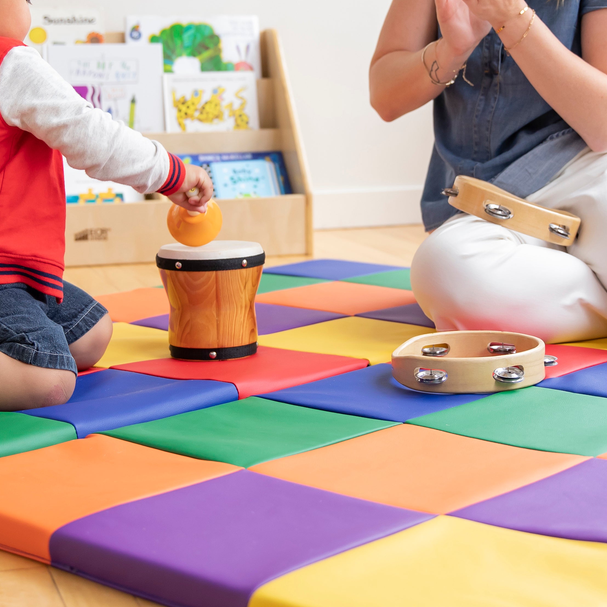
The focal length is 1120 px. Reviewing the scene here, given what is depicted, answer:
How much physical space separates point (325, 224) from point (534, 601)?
2.55 metres

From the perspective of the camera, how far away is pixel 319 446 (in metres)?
1.16

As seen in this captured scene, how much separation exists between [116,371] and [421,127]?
202cm

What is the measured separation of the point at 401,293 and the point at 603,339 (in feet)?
1.53

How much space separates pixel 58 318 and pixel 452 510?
2.28ft

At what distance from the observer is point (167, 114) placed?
9.67 feet

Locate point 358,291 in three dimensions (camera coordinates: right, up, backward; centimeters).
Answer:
(10, 2, -207)

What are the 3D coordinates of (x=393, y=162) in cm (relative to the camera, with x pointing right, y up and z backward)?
(27, 42, -334)

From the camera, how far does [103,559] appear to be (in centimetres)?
91

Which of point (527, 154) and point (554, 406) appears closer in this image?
point (554, 406)

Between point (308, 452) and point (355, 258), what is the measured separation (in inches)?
60.8

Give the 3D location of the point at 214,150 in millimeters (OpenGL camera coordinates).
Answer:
(-234, 400, -2930)

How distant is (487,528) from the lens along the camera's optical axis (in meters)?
0.93

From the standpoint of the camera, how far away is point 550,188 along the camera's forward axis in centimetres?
159

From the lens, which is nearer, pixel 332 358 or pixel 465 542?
pixel 465 542

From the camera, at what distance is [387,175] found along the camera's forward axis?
3.35m

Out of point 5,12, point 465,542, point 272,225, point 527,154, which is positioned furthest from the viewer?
point 272,225

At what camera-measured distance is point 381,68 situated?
1.70 meters

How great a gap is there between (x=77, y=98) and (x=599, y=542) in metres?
0.80

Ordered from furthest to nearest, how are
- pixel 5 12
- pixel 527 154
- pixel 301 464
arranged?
pixel 527 154, pixel 5 12, pixel 301 464

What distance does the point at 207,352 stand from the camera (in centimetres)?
155

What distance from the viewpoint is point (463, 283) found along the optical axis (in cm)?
151

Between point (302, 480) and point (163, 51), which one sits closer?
point (302, 480)
